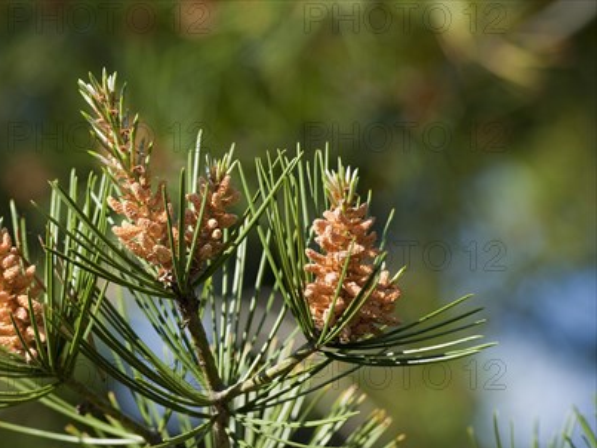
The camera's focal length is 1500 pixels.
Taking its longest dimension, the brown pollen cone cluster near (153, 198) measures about 57mm.
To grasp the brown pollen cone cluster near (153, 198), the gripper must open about 37mm.
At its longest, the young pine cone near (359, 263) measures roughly 48mm.
